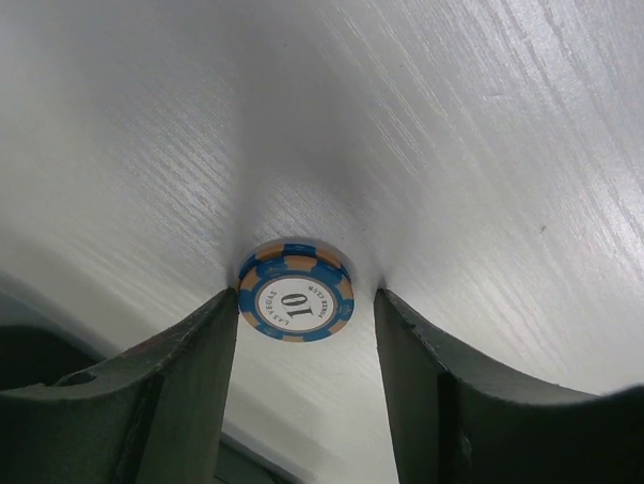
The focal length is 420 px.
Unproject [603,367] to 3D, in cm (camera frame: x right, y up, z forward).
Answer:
(11.5, -5.1, 16.9)

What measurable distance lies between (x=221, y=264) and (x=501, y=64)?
0.10m

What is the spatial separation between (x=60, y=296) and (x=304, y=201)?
0.324 ft

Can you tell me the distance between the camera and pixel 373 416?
0.636 feet

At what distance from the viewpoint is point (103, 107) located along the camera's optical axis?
10.6 centimetres

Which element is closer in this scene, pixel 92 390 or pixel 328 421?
pixel 92 390

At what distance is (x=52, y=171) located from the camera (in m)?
0.12

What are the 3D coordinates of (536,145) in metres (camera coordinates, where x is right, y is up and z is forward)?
(0.057, 0.026, 0.111)

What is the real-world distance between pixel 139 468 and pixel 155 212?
8.0 cm

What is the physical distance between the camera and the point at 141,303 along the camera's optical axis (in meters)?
0.15

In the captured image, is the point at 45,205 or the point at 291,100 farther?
the point at 45,205

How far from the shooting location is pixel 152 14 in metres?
0.09

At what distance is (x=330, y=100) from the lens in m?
0.10

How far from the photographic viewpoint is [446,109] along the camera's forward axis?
0.11 meters

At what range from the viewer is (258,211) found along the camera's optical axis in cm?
12.5

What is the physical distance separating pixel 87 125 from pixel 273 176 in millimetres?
51

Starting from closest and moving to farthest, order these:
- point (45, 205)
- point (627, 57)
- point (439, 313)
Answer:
point (627, 57)
point (45, 205)
point (439, 313)

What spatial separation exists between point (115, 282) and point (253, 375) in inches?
2.68

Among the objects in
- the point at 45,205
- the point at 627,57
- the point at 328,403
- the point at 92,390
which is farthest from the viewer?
the point at 328,403

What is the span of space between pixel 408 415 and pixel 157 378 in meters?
0.06

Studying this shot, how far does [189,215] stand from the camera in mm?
127

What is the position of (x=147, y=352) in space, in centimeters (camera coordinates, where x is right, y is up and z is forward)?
(-3.7, -2.3, 8.8)

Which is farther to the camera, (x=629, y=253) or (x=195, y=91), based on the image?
(x=629, y=253)
